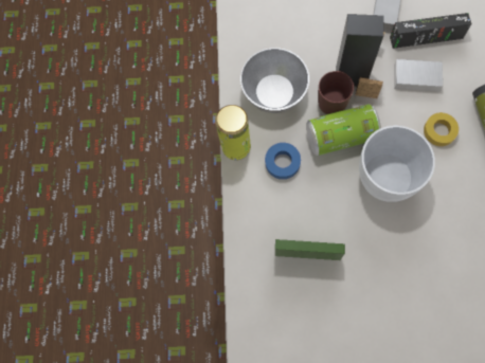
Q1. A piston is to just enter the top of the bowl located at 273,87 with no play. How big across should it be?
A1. 4.8 inches

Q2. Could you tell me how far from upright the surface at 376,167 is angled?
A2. 90 deg

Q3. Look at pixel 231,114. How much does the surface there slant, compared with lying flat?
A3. 0 deg

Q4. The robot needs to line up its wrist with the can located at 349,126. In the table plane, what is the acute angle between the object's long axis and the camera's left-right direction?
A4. 15 deg

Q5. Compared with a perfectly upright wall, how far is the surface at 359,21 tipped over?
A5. 90 deg

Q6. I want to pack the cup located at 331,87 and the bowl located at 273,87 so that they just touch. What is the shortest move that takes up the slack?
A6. 0.7 inches

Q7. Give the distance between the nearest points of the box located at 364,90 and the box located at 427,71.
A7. 1.3 inches

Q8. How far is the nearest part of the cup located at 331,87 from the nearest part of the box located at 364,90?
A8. 0.6 inches

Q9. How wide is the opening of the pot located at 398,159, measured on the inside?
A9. 4.5 inches

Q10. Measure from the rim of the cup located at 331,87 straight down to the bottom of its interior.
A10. 2.3 inches

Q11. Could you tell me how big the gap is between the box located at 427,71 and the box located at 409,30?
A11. 1.4 inches

